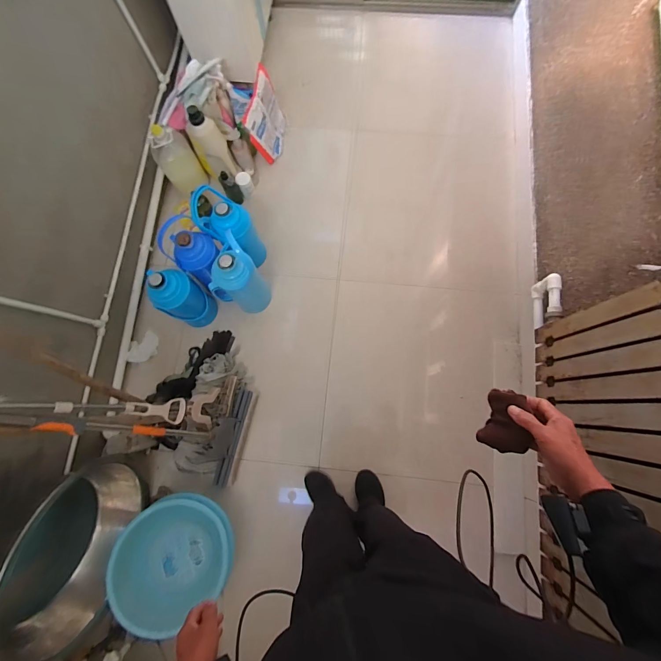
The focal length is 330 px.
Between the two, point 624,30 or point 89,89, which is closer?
point 624,30

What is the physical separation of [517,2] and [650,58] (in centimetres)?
115.1

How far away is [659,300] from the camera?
683mm

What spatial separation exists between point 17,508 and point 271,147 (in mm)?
1573

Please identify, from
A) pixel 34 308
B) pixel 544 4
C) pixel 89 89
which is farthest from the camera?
pixel 544 4

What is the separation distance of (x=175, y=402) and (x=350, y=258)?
898 millimetres

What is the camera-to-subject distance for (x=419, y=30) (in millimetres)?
1870

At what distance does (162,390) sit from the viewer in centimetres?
130.0

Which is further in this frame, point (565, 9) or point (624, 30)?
point (565, 9)

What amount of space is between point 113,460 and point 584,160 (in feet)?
6.164

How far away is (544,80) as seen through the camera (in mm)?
1345

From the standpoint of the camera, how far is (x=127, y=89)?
50.50 inches

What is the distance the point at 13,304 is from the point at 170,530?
83.6cm

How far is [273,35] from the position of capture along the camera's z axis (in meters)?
1.717

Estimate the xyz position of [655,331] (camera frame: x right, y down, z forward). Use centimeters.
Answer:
(66.9, 0.2, 68.7)

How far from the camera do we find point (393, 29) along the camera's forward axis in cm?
185.6

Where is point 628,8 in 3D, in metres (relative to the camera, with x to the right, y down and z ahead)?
(0.867, -0.936, 0.970)

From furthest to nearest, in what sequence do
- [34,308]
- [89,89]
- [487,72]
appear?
[487,72] > [89,89] > [34,308]

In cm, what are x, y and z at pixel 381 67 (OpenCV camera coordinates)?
(30.8, -158.4, 200.7)

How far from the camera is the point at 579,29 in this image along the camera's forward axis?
1172mm

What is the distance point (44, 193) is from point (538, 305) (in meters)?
1.695

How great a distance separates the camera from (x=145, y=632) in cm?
104.8

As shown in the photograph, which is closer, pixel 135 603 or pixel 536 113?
pixel 135 603
